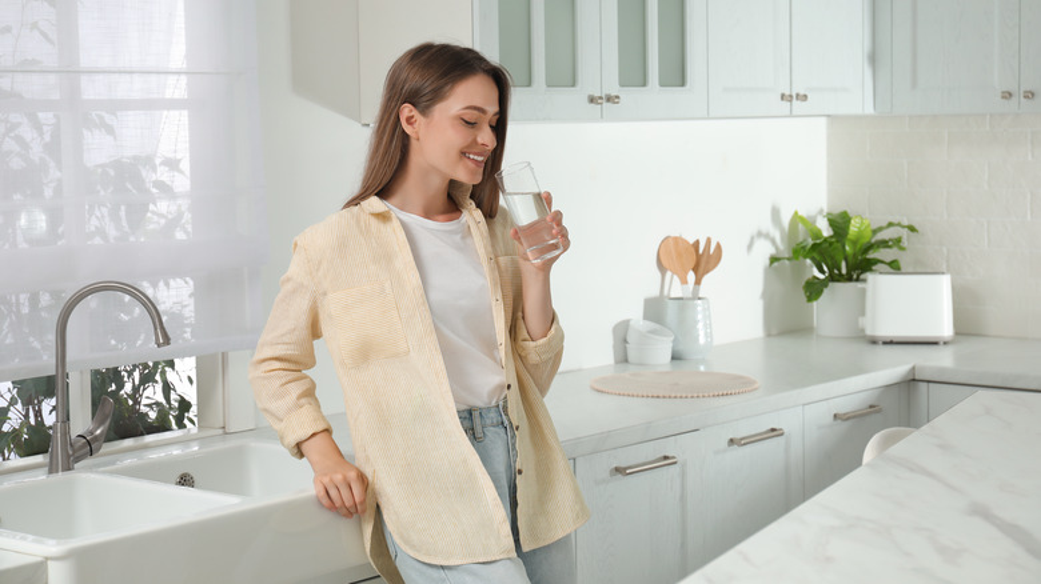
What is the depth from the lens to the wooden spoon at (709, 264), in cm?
346.1
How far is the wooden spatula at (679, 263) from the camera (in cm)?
343.6
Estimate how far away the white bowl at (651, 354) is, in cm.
329.5
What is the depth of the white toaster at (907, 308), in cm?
354.5
